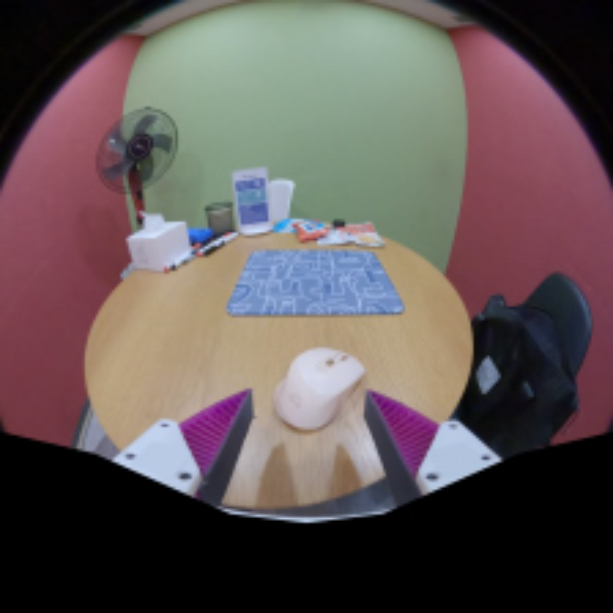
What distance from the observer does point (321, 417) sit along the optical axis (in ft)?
0.713

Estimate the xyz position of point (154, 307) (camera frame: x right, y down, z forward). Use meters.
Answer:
(-0.293, 0.004, 0.394)

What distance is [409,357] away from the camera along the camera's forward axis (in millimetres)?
302

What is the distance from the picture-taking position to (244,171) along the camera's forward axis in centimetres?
58.6

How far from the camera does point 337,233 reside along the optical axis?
0.660 metres

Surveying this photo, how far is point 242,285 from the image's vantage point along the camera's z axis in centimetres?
44.1

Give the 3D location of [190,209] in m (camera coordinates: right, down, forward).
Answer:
(-0.762, -0.629, 1.340)

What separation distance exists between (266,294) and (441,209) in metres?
1.573

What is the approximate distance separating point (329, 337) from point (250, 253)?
0.344 m

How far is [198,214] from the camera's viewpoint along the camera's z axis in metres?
1.372

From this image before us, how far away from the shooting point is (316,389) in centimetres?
21.9

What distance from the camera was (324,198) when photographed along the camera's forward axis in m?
1.378

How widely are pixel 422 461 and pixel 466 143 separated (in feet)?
6.270

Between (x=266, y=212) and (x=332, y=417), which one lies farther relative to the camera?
(x=266, y=212)

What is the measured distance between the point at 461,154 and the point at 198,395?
1.894m

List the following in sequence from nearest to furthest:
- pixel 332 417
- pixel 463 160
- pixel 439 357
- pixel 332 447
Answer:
1. pixel 332 447
2. pixel 332 417
3. pixel 439 357
4. pixel 463 160

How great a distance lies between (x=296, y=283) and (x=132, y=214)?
162.6 cm

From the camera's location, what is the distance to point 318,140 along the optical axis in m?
1.157

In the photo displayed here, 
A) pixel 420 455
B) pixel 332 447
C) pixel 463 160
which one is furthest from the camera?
pixel 463 160

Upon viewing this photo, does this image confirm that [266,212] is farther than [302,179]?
No

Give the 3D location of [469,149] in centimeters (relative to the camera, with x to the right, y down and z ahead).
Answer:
(112.9, -108.9, 107.2)

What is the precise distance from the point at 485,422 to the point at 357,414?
0.435 metres

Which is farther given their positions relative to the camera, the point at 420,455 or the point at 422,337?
the point at 422,337
